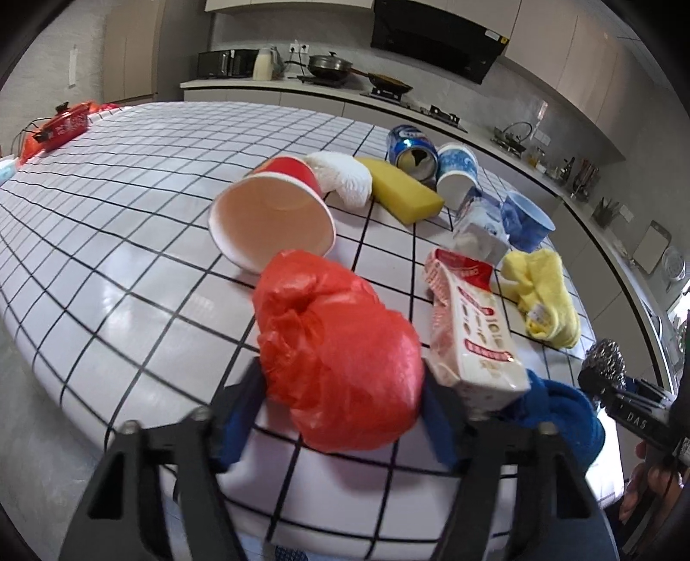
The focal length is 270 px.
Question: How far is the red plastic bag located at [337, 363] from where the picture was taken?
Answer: about 88 mm

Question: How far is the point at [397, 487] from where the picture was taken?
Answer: about 97 mm

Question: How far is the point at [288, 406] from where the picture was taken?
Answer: about 115 mm

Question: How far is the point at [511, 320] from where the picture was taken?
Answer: about 186 mm

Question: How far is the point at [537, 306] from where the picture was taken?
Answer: about 160 mm

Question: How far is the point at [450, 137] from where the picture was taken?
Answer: about 1273 mm

